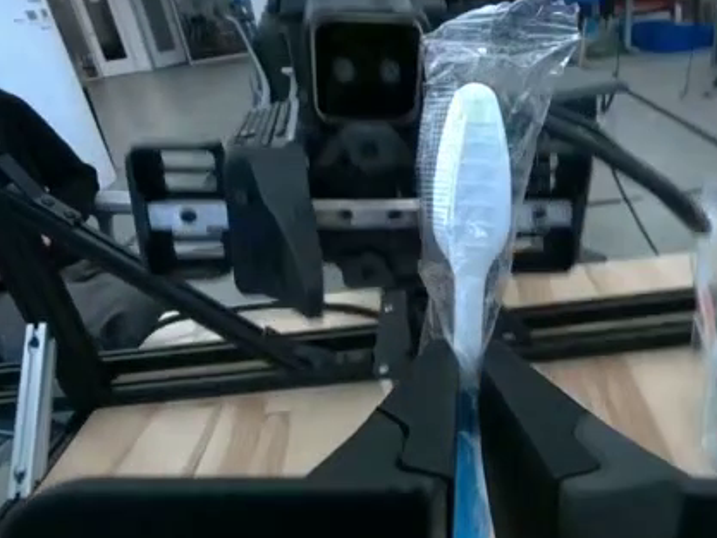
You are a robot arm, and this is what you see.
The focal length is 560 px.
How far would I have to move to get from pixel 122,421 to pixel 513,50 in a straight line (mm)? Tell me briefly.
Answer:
Best guess: 568 millimetres.
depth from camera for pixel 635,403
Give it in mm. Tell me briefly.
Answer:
Somewhere near 456 millimetres.
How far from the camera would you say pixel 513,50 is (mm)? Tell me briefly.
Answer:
Around 109 millimetres.
